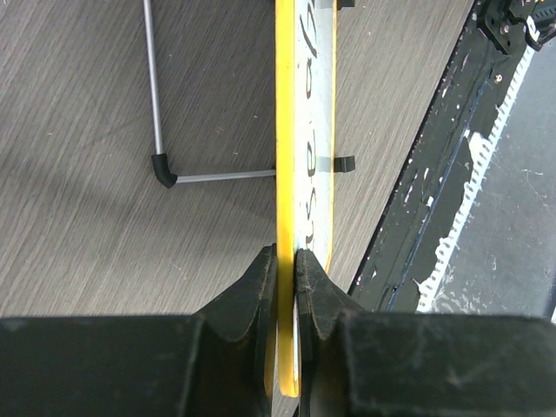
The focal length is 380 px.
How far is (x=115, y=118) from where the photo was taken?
262 mm

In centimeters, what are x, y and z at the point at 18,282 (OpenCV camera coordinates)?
(-17.0, 4.9, 24.9)

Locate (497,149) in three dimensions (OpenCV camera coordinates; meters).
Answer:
(0.282, -0.075, 0.471)

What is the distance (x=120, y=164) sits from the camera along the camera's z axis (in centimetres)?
26.7

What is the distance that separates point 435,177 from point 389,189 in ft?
0.235

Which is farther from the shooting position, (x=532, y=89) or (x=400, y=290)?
(x=532, y=89)

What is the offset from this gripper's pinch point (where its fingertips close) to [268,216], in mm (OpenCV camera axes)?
(-10, -12, 181)

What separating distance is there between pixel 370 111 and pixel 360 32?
0.073 metres

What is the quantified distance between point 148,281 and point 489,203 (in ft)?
1.395

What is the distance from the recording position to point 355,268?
38.7 centimetres

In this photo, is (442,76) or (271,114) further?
(442,76)

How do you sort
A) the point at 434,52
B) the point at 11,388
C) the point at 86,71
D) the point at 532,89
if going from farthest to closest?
1. the point at 532,89
2. the point at 434,52
3. the point at 86,71
4. the point at 11,388

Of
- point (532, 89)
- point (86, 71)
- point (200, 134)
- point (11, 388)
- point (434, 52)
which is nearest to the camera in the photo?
point (11, 388)

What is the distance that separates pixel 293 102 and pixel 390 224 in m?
0.311

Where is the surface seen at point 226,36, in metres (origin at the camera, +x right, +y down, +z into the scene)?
(-0.039, -0.132, 0.290)

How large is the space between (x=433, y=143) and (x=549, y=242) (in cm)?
32.5

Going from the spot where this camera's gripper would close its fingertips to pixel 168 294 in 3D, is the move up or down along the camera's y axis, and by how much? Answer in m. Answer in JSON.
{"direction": "down", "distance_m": 0.049}

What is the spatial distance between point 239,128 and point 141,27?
3.85 inches

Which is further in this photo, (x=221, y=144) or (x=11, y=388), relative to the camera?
(x=221, y=144)

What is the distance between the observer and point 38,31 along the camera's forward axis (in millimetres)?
235

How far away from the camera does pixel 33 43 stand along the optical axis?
23.4 cm

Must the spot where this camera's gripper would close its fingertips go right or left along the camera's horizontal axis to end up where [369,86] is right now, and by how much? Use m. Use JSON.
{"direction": "right", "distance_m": 0.086}

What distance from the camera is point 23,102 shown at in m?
0.236

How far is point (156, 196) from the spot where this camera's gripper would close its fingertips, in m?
0.165

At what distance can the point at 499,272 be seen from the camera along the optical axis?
51.3 centimetres

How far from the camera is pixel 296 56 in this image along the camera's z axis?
0.120m

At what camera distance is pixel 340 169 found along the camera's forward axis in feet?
1.084
